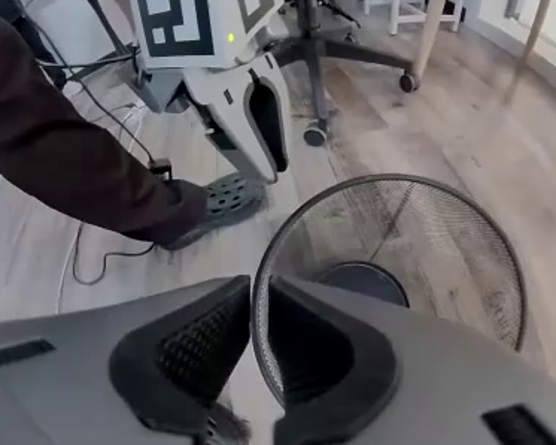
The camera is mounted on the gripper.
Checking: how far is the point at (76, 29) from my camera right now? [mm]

Roughly 1014 mm

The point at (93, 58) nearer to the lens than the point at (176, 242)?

No

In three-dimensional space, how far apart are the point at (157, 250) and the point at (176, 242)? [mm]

Roughly 86 mm

